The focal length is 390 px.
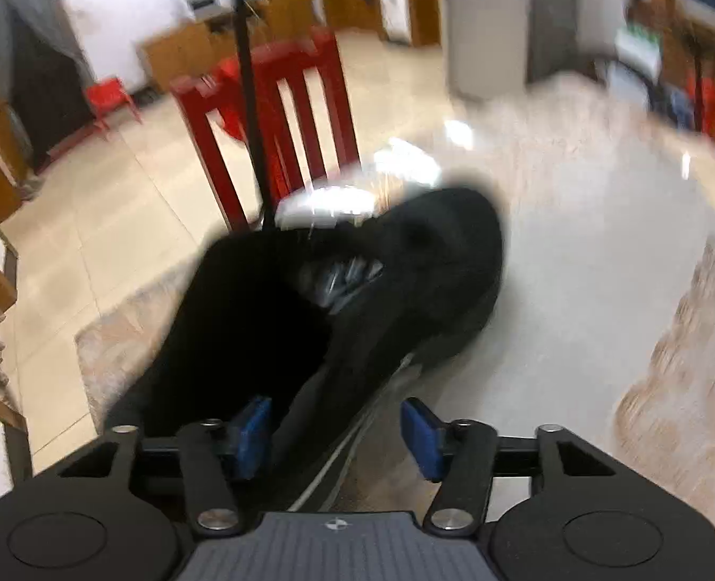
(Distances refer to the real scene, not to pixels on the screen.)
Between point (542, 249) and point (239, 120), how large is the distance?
0.623m

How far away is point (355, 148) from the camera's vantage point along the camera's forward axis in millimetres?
896

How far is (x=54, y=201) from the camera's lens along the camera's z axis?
2010 millimetres

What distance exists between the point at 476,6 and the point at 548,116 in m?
1.612

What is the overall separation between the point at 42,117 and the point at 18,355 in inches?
96.20

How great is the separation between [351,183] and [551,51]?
183.5 centimetres

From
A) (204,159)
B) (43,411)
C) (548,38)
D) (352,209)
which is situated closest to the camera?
(352,209)

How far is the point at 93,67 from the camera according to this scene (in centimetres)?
248.2

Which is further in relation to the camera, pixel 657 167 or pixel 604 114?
pixel 604 114

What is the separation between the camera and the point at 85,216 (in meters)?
1.785

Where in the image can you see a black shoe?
(340, 289)

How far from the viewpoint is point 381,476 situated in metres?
0.201

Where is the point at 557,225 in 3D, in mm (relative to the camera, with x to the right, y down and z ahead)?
(177, -59, 317)

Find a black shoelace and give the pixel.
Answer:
(247, 92)

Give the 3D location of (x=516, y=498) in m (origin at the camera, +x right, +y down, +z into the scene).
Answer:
(0.083, 0.106, 0.172)

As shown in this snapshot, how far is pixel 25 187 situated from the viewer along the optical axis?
2.161 meters

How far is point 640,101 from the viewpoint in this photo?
1146mm

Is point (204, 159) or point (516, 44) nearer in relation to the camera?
point (204, 159)

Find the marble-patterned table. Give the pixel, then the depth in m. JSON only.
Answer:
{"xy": [580, 278], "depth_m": 0.276}

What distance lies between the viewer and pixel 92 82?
2.515 meters
